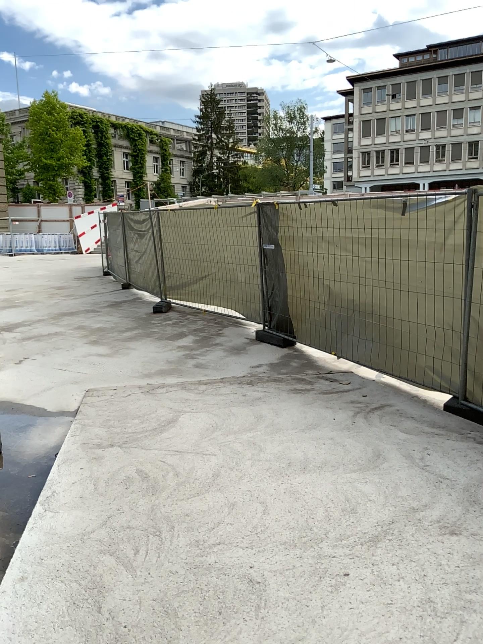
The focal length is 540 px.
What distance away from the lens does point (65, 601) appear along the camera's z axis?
2.23 meters

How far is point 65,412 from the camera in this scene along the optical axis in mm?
4812

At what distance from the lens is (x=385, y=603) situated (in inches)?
86.0

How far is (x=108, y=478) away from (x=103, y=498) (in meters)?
0.28

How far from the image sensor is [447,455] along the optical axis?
3672 millimetres

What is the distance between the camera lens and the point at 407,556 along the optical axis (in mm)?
2514

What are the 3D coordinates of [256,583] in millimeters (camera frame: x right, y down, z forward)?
(61, 1142, 2322)

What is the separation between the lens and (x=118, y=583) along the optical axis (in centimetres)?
234

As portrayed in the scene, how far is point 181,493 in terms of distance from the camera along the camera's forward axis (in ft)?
10.5

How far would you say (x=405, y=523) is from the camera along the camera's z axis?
2.81 m

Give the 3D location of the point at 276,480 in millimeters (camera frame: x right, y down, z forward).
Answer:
(214, 1002, 3348)

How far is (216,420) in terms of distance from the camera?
4.55m

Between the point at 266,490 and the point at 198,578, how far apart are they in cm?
92

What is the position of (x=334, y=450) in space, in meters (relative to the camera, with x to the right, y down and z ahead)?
(0.66, 0.93, 3.82)

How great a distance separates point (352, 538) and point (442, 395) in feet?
8.86

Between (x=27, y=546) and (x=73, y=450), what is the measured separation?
1318mm
